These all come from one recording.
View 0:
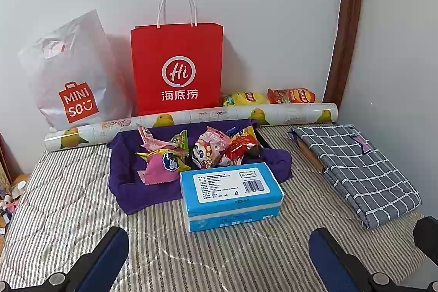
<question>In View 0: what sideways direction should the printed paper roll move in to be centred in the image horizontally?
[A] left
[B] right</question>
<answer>B</answer>
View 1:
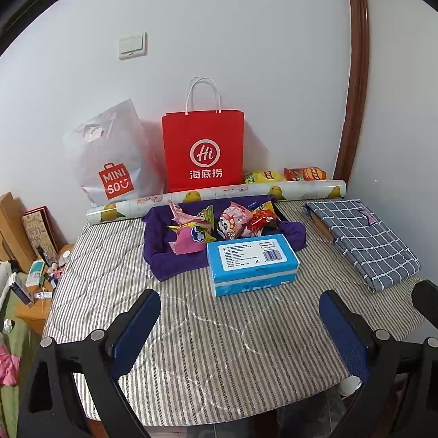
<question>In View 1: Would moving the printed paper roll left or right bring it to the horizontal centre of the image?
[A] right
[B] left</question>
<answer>B</answer>
